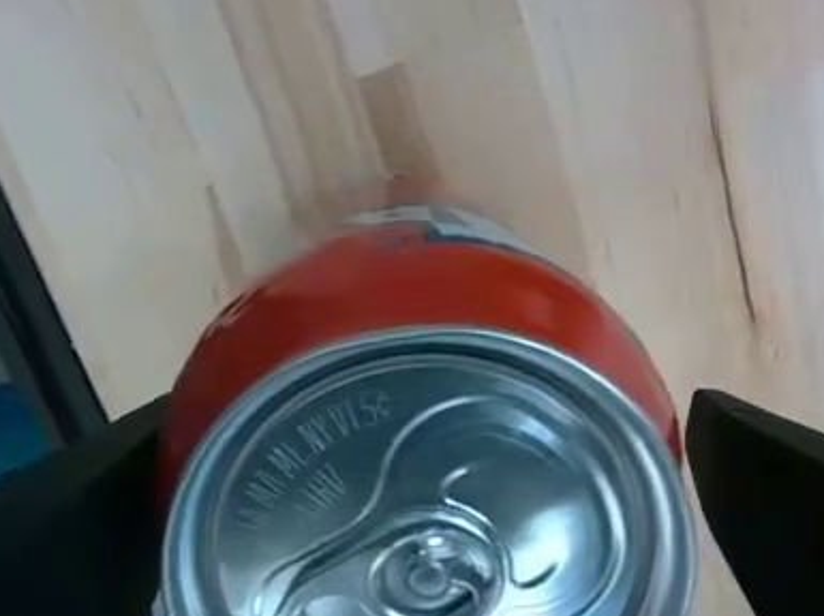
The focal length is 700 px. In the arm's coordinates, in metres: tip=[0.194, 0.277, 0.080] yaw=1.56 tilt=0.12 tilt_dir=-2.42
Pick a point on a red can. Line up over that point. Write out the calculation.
Red can: at (426, 518)
Going straight down, the gripper lands at: (459, 435)
Error right in the image ≈ -0.004 m
Error up in the image ≈ 0.005 m, after correcting for the viewing angle (in raw pixels, the point is below the landing spot)
Image right, in the arm's axes = (cos(yaw), sin(yaw)) = (cos(1.56), sin(1.56)) = (0.011, 1.000)
Image up, in the arm's axes = (-sin(yaw), cos(yaw)) = (-1.000, 0.011)
Move = error right × image right + error up × image up = -0.004 × (0.011, 1.000) + 0.005 × (-1.000, 0.011) = (-0.005, -0.004) m
Target = tip + move = (0.194, 0.277) + (-0.005, -0.004) = (0.189, 0.273) m
Length of the move = √((-0.005)² + (-0.004)²) = 0.006 m
Lined up before moving (within 0.02 m)? 0.006 < 0.02, so yes
